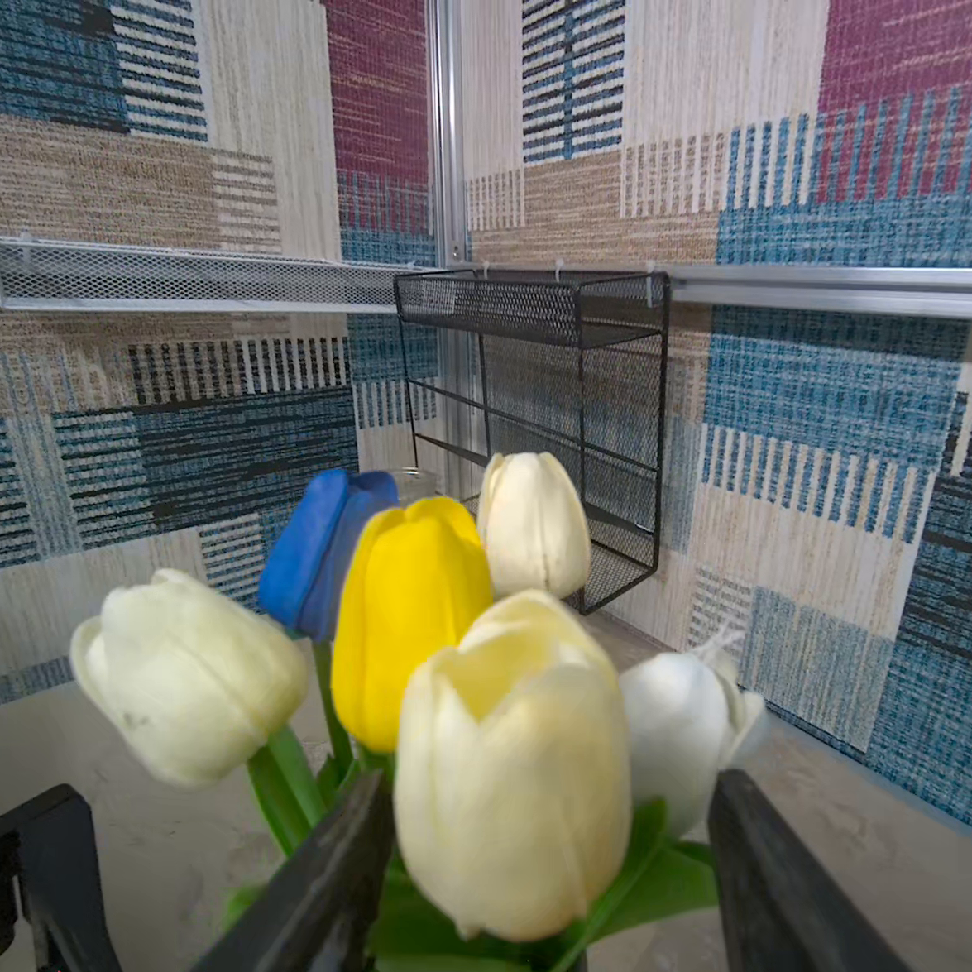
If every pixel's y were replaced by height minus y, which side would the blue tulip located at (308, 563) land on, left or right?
left
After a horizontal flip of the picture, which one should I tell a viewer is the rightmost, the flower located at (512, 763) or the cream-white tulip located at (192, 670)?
the cream-white tulip
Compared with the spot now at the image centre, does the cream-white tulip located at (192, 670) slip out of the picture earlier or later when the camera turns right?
earlier
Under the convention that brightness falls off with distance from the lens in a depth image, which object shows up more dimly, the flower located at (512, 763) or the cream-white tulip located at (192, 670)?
the cream-white tulip
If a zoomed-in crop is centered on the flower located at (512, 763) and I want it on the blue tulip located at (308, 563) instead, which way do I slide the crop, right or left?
left
